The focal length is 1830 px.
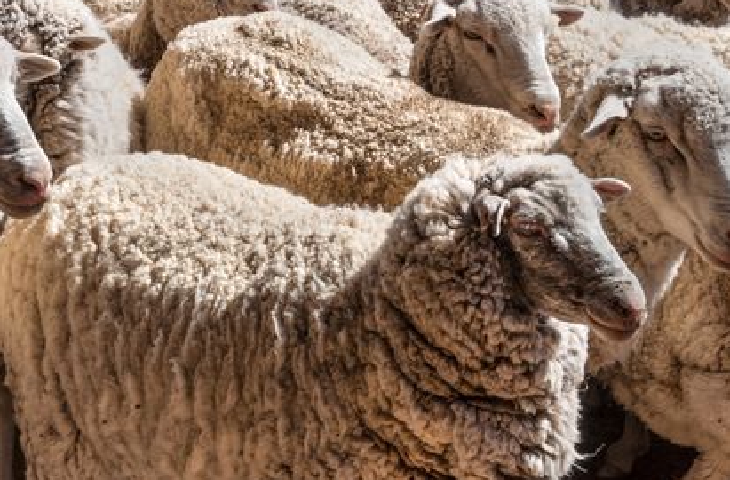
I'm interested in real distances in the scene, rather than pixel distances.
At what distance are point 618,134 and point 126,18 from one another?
7.99 feet

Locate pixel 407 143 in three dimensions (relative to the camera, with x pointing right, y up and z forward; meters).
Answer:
(0.12, 0.28, 5.39)

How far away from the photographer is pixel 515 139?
540cm

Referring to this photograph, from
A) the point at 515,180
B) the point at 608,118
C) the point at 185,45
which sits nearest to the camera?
the point at 515,180

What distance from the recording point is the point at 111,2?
6923 mm

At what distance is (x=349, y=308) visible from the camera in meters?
4.34

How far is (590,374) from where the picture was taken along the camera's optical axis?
5.83 m

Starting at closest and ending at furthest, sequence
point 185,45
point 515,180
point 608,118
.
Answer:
point 515,180 → point 608,118 → point 185,45

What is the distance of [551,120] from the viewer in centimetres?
592

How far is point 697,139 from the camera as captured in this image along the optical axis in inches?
193

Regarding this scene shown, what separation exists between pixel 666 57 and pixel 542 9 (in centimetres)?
107

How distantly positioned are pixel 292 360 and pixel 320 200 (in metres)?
1.20

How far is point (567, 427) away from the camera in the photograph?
4250mm

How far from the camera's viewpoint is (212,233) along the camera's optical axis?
15.0 feet

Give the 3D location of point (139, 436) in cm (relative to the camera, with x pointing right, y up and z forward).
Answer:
(-56, -49, 454)

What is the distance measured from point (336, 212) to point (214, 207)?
1.03 ft

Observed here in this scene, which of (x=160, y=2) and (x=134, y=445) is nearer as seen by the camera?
(x=134, y=445)

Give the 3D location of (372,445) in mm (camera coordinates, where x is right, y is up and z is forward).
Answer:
(16, -475, 4246)

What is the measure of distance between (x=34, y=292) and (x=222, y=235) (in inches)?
21.6

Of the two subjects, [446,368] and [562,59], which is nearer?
[446,368]

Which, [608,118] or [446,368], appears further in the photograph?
[608,118]

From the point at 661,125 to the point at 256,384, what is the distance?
4.53ft

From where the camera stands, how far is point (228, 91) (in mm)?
5678
